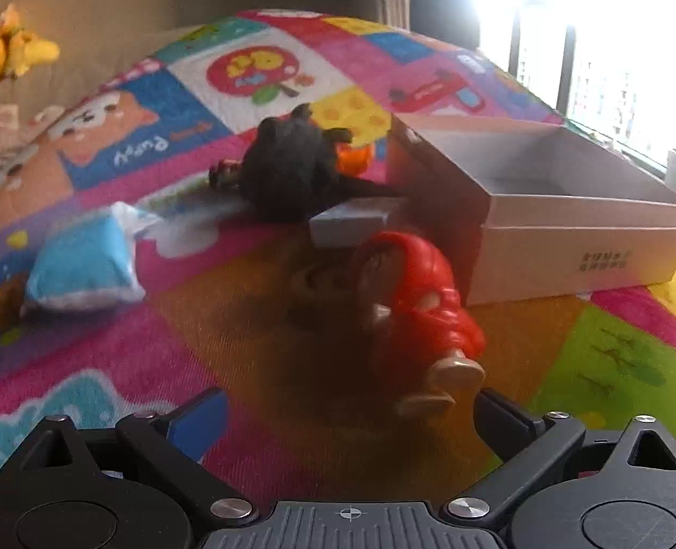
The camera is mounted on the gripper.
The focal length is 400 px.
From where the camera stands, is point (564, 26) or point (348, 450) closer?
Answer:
Point (348, 450).
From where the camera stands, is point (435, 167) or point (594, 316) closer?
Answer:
Point (594, 316).
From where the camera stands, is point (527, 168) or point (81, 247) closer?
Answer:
Point (81, 247).
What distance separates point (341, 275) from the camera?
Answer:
0.246 m.
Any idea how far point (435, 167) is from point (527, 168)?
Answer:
0.199 m.
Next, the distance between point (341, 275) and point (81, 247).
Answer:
0.158 m.
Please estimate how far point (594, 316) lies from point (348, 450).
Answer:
0.171 m.
